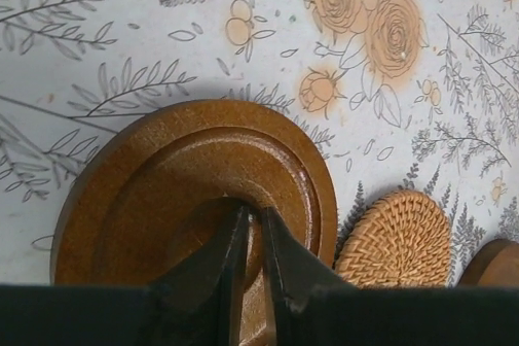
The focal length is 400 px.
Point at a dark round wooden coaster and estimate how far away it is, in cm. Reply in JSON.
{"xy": [151, 199], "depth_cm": 12.3}
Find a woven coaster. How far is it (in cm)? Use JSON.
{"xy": [398, 246], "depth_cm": 20.6}
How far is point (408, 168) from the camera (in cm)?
21.3
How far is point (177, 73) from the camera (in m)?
0.133
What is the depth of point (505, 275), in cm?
27.8
